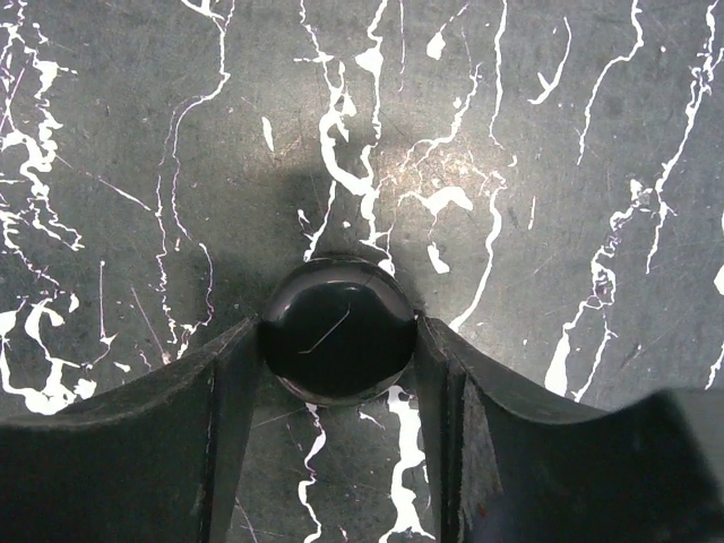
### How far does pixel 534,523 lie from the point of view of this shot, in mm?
62

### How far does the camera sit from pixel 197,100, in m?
0.137

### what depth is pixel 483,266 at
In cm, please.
15.5

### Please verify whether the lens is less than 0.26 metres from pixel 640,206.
yes

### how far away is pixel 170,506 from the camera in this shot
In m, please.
0.073

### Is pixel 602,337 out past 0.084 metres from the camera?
yes

